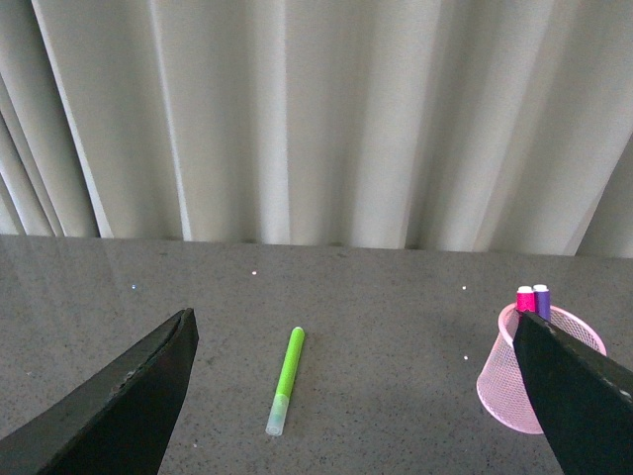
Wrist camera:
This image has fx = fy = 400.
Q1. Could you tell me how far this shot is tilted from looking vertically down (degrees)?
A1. 60 deg

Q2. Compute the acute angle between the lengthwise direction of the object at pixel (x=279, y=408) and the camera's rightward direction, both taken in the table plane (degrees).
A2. 81 deg

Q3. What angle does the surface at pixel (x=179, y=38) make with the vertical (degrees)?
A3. 4 deg

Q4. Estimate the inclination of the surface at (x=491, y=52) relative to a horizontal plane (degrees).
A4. 84 deg

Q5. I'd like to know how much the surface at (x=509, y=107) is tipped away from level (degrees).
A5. 83 deg

